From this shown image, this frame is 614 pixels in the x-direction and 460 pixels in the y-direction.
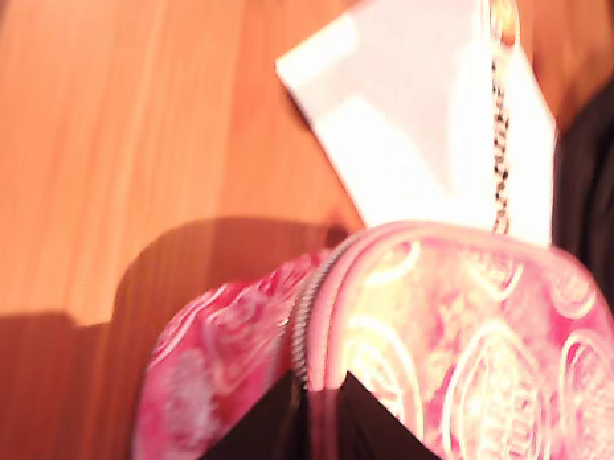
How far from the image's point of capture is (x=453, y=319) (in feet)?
0.58

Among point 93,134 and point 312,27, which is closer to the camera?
point 93,134

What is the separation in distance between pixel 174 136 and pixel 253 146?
0.123 feet

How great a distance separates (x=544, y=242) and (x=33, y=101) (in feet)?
1.10

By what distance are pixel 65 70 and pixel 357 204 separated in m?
0.14

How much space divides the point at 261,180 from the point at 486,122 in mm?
194

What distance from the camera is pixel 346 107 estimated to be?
0.30 metres

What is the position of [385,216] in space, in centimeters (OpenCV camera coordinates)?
(4.0, -0.7, 30.6)

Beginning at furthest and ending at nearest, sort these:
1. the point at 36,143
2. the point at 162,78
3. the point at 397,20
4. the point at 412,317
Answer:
the point at 397,20 → the point at 162,78 → the point at 36,143 → the point at 412,317

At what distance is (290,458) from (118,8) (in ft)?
0.61

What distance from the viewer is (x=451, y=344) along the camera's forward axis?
0.577 feet

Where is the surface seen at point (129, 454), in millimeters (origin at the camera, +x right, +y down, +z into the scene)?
(-60, 75, 198)

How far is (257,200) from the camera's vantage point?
0.25 meters

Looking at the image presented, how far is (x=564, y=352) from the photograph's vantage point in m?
0.21

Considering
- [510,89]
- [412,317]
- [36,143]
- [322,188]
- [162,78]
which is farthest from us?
[510,89]

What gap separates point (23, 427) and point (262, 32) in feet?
0.61

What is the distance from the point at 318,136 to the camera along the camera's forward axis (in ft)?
0.94

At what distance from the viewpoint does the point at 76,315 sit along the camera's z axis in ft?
0.64

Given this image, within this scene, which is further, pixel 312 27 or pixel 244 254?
pixel 312 27

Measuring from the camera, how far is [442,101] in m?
0.36

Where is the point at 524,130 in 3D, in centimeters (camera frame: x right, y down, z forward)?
(15.1, -6.9, 42.1)

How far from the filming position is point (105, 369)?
0.20 m

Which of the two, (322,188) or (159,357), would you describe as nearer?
(159,357)
